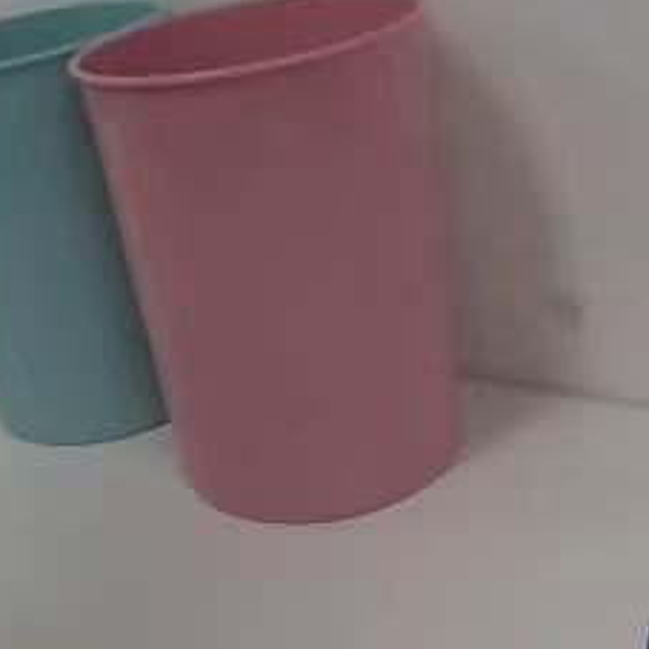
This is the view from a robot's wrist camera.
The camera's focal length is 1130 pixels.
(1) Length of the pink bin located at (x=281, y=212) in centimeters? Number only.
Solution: 26.7
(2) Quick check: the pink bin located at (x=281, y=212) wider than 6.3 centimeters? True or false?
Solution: True
